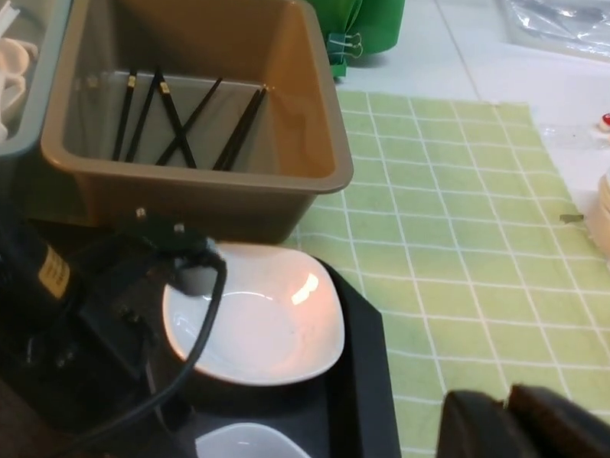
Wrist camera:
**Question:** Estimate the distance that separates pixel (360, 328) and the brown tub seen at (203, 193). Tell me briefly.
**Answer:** The 3D distance between pixel (360, 328) and the brown tub seen at (203, 193) comes to 146 millimeters.

